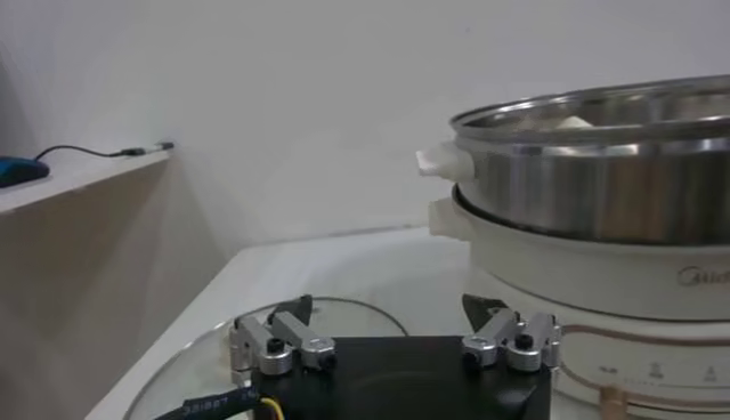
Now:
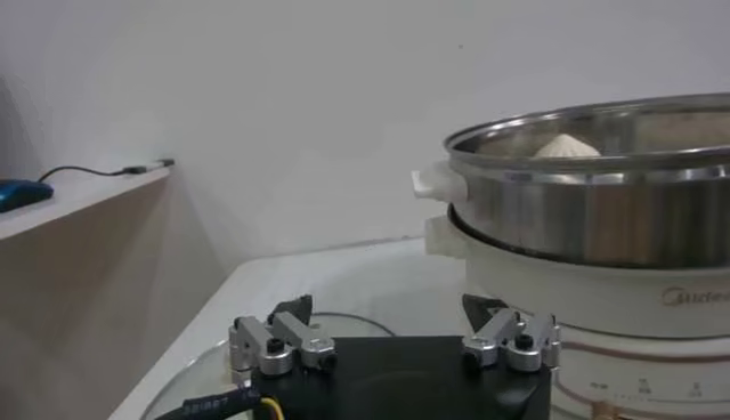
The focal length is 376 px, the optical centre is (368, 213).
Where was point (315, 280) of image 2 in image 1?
[315, 267]
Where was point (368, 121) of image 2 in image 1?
[372, 106]
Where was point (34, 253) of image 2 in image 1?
[32, 236]
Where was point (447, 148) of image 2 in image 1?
[454, 126]
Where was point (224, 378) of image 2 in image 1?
[221, 360]
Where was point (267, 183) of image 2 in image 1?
[268, 168]
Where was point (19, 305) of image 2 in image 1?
[17, 288]
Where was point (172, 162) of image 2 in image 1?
[172, 145]
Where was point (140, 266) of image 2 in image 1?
[139, 251]
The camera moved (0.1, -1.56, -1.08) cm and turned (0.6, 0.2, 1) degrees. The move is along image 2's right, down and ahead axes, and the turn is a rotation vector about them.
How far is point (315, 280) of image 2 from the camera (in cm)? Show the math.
In image 1: (315, 267)
Lens distortion: small
Without the rotation = (315, 267) rotated by (-0.6, -0.2, -1) degrees = (315, 272)
Shift in y = 272 - 280 = -8 px, too small to triangulate
Estimated depth ~ 61.9 cm
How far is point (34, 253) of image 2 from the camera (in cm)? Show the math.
In image 1: (32, 236)
Lens distortion: small
Without the rotation = (32, 236) rotated by (-0.6, -0.2, -1) degrees = (30, 246)
Shift in y = 246 - 253 = -7 px, too small to triangulate
Estimated depth ~ 77.1 cm
